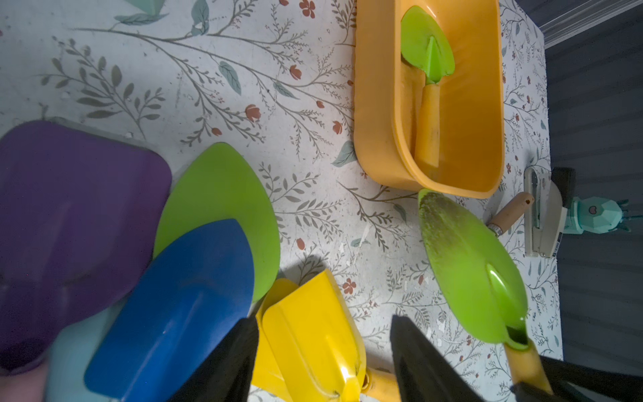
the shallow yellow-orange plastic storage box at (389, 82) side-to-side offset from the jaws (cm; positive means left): -5
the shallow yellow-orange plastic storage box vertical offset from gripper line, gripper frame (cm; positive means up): +9
